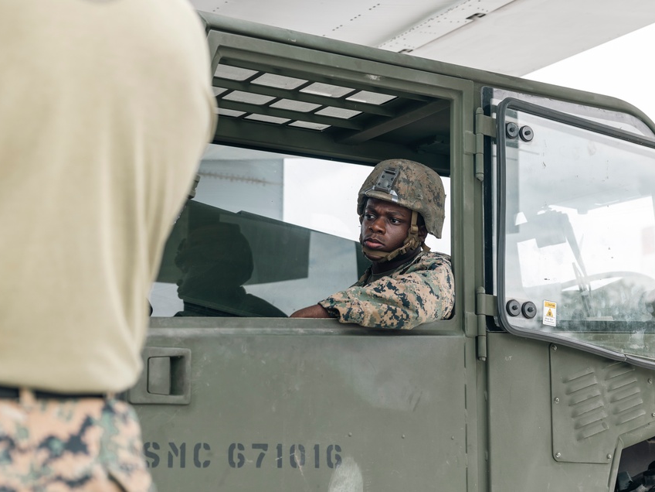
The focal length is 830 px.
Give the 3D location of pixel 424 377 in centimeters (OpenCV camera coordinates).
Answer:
(30, 40, 252)

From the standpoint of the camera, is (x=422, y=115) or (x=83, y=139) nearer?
(x=83, y=139)

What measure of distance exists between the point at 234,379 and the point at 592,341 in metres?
1.21

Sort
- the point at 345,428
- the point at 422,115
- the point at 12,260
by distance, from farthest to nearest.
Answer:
1. the point at 422,115
2. the point at 345,428
3. the point at 12,260

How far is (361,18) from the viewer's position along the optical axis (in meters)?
4.58

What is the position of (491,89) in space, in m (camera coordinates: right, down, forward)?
(0.54, -0.51, 2.71)

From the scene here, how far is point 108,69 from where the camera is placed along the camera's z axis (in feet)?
3.19

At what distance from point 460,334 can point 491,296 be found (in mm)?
160

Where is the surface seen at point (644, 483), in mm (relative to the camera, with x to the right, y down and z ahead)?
(1112, 830, 2895)

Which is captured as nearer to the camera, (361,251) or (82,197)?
(82,197)

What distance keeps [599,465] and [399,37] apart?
2919 mm

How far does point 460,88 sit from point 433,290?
2.17ft

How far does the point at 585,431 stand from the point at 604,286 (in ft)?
1.59

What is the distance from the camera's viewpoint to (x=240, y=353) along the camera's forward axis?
2.30 metres

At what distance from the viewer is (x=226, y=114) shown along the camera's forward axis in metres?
3.55

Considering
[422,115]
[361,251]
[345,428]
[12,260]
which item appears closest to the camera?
[12,260]

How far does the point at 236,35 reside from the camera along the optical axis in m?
2.31

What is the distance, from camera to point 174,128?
1.04 m

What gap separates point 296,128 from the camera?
3747 mm

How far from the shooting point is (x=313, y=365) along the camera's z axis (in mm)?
2385

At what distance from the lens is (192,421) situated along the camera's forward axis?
87.6 inches

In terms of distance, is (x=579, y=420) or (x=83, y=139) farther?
(x=579, y=420)

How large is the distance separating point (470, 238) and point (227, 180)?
138cm
